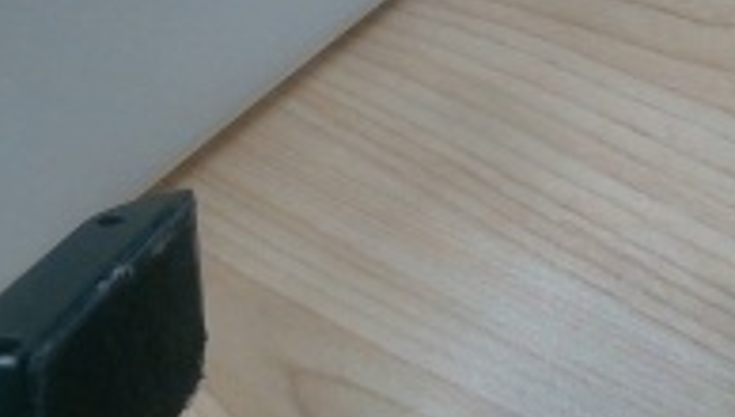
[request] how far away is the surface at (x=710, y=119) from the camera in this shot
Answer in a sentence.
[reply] In camera coordinates, the surface at (x=710, y=119) has a depth of 17.0cm.
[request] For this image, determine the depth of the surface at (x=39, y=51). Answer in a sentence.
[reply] In this image, the depth of the surface at (x=39, y=51) is roughly 14.8cm.
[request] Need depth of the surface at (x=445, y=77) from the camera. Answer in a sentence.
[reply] Relative to the camera, the surface at (x=445, y=77) sits at a depth of 19.8cm.
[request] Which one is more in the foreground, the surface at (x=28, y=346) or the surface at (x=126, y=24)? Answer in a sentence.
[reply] Looking at the surface at (x=28, y=346) and the surface at (x=126, y=24), the camera sits closer to the surface at (x=28, y=346).
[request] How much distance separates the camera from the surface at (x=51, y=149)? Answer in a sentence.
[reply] In this image, the depth of the surface at (x=51, y=149) is roughly 15.9cm.
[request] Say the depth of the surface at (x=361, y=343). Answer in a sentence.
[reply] Looking through the camera, the surface at (x=361, y=343) is about 15.0cm away.
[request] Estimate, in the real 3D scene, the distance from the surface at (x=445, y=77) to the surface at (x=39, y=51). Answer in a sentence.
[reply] A string stretched from the surface at (x=445, y=77) to the surface at (x=39, y=51) would measure 9.1cm.
